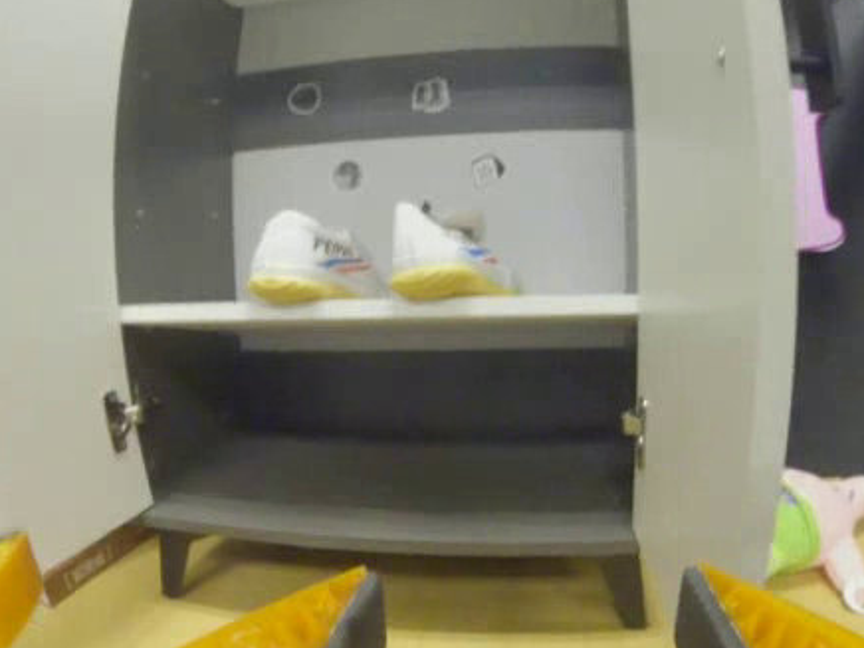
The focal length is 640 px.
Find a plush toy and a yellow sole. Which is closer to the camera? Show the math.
Plush toy: at (823, 506), depth ≈ 60.6 cm
Yellow sole: at (427, 284), depth ≈ 45.6 cm
Depths: 45.6 < 60.6
Closer to the camera: yellow sole
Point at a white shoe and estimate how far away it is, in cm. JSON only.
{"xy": [312, 264], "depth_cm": 46.8}
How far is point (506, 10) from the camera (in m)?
0.691
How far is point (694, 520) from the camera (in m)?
0.307
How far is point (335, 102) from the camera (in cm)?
71.9
